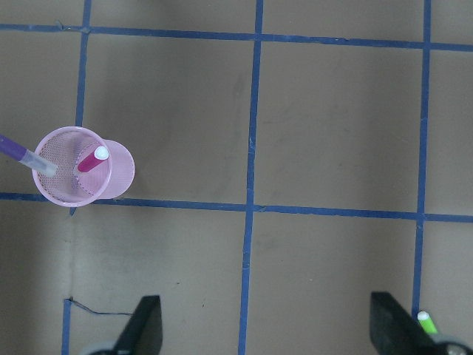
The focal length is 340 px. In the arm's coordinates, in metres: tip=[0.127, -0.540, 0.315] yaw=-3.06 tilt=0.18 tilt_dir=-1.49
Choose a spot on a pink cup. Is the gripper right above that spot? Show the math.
Pink cup: pixel (122, 174)
Going straight down, the gripper lands at: (248, 235)
Offset right in the picture ≈ -0.158 m
Offset up in the picture ≈ 0.086 m
Picture right, in the arm's axes = (cos(yaw), sin(yaw)) = (cos(-3.06), sin(-3.06)) = (-0.997, -0.082)
Picture up, in the arm's axes = (-sin(yaw), cos(yaw)) = (0.082, -0.997)
Move = offset right × picture right + offset up × picture up = -0.158 × (-0.997, -0.082) + 0.086 × (0.082, -0.997) = (0.165, -0.073) m
Goal = tip + move = (0.127, -0.540) + (0.165, -0.073) = (0.292, -0.613) m
Length of the move = √(0.165² + (-0.073)²) = 0.180 m
Lined up (within 0.02 m)? 0.180 ≥ 0.02, so no
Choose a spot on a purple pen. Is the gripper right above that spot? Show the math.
Purple pen: pixel (16, 150)
Going straight down, the gripper lands at: (248, 235)
Offset right in the picture ≈ -0.220 m
Offset up in the picture ≈ 0.101 m
Picture right, in the arm's axes = (cos(yaw), sin(yaw)) = (cos(-3.06), sin(-3.06)) = (-0.997, -0.082)
Picture up, in the arm's axes = (-sin(yaw), cos(yaw)) = (0.082, -0.997)
Move = offset right × picture right + offset up × picture up = -0.220 × (-0.997, -0.082) + 0.101 × (0.082, -0.997) = (0.228, -0.083) m
Goal = tip + move = (0.127, -0.540) + (0.228, -0.083) = (0.355, -0.623) m
Length of the move = √(0.228² + (-0.083)²) = 0.243 m
Lined up (within 0.02 m)? 0.243 ≥ 0.02, so no
